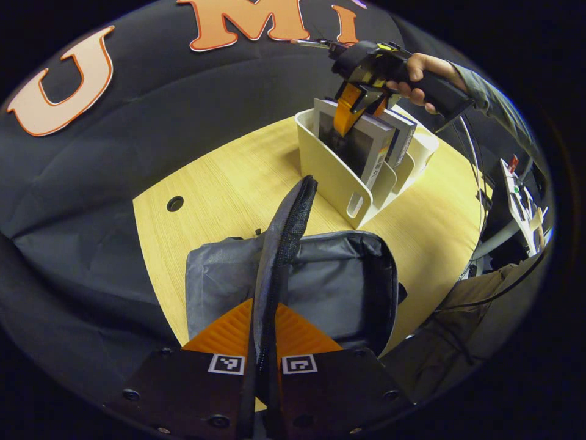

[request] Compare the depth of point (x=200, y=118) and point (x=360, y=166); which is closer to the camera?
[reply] Point (x=360, y=166) is closer to the camera.
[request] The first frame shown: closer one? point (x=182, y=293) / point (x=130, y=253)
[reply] Point (x=182, y=293) is closer to the camera.
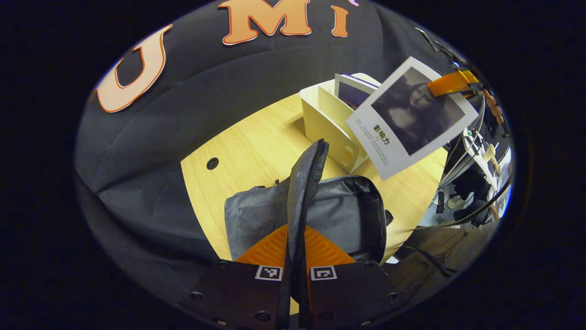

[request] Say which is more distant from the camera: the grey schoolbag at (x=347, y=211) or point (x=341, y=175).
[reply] Point (x=341, y=175), I'd say.
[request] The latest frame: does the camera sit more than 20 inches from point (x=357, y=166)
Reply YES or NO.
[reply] NO
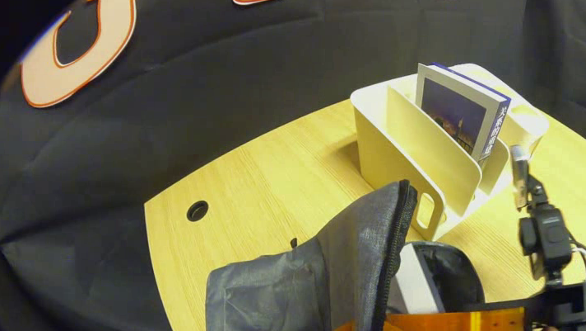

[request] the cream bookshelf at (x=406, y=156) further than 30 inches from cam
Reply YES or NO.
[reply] NO
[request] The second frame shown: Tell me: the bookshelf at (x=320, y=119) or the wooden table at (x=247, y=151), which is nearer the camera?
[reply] The bookshelf is nearer.
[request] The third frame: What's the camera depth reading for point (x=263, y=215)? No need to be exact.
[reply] It's roughly 20 inches from the lens.
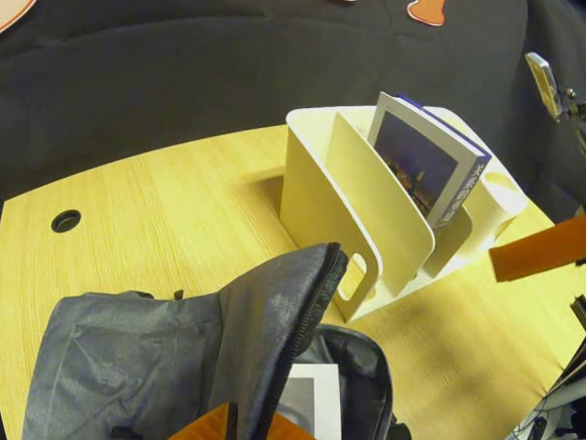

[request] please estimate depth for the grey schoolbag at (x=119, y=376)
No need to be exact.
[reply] About 10 inches from the camera.
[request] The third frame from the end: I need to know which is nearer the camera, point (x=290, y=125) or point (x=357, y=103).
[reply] Point (x=357, y=103).
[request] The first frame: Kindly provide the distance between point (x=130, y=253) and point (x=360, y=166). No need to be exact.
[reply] Somewhere around 30 inches.
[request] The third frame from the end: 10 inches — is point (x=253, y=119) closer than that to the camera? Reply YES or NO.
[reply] NO
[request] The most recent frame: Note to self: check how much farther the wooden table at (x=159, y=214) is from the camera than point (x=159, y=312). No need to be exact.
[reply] Approximately 7 inches.
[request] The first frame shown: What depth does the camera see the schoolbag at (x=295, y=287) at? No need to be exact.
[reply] It's about 14 inches away.
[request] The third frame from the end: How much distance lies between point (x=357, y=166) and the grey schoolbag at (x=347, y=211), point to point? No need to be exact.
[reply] 6 inches
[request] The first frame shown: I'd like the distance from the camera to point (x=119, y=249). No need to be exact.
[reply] Around 19 inches.
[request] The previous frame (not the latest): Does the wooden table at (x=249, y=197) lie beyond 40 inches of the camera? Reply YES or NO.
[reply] NO
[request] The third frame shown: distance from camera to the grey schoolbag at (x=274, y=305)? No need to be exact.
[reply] The grey schoolbag at (x=274, y=305) sits about 13 inches away.
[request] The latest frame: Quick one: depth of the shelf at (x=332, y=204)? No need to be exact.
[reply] Estimated at 14 inches.
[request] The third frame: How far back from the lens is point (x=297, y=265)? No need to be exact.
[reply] Approximately 14 inches.
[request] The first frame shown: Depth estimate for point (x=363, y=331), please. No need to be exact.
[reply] Roughly 12 inches.
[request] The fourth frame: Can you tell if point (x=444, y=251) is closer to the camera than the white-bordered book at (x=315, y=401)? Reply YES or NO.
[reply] NO
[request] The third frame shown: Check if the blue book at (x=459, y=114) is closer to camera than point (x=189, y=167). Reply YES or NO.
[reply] YES
